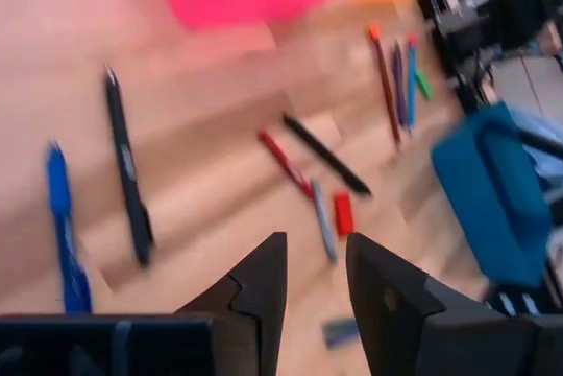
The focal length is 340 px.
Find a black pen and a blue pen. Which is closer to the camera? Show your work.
Black pen: pixel (139, 218), depth ≈ 23.6 cm
Blue pen: pixel (76, 296), depth ≈ 20.5 cm
Comparison: 20.5 < 23.6
Closer to the camera: blue pen
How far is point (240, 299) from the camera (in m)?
0.06
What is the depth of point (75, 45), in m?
0.23
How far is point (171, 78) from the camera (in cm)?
27.4
